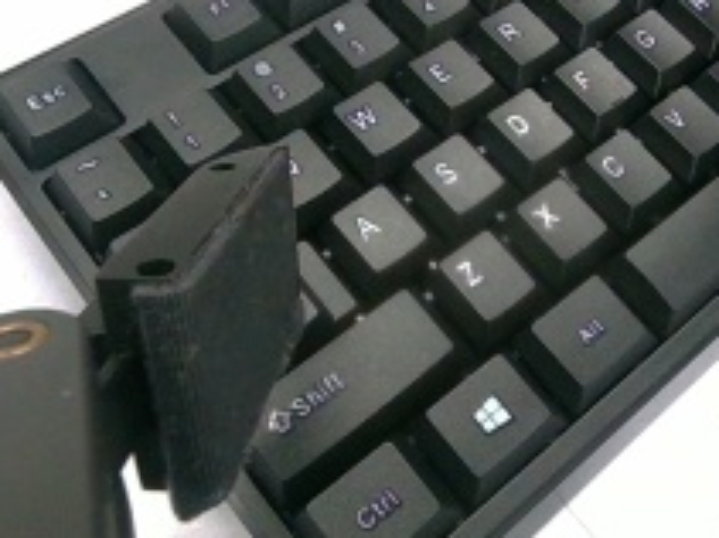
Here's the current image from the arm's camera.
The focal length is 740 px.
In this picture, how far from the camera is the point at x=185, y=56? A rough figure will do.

16 centimeters

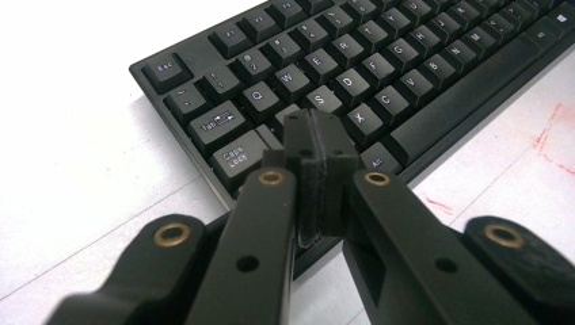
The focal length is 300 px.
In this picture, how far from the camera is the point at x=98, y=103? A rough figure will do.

15 centimeters

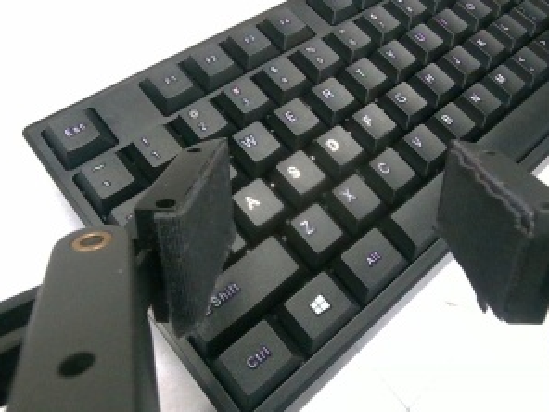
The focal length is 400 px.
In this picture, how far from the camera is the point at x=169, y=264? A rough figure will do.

8 centimeters

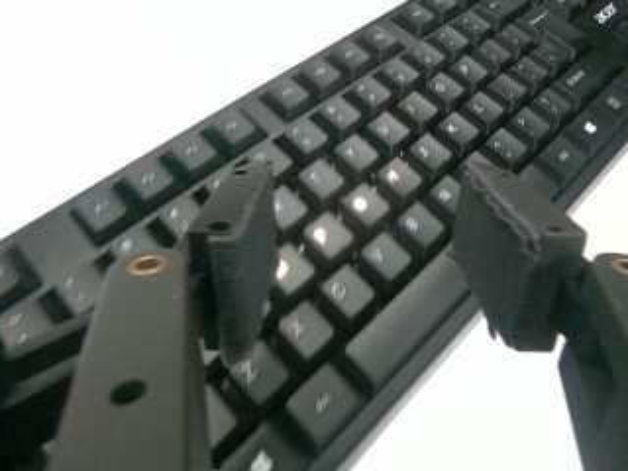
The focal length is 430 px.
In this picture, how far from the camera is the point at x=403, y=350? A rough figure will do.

13 centimeters

